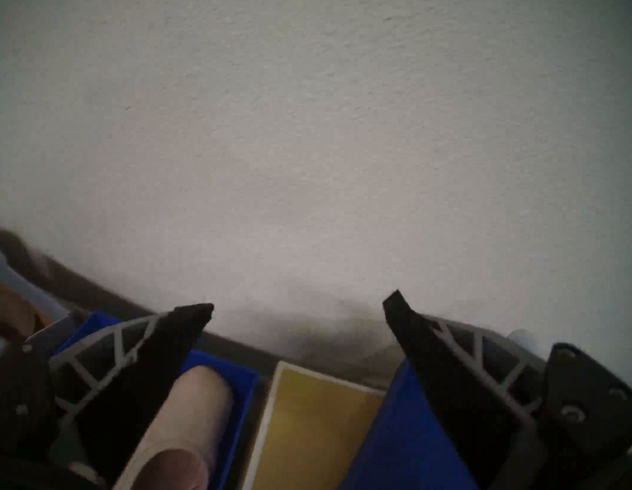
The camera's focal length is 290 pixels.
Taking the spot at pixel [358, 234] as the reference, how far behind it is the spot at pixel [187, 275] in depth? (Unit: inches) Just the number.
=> 2.3
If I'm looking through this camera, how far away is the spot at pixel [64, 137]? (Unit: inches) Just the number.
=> 8.4
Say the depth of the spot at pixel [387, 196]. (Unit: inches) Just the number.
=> 8.2
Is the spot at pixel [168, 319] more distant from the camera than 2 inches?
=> yes
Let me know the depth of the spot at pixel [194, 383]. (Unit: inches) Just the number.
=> 8.7
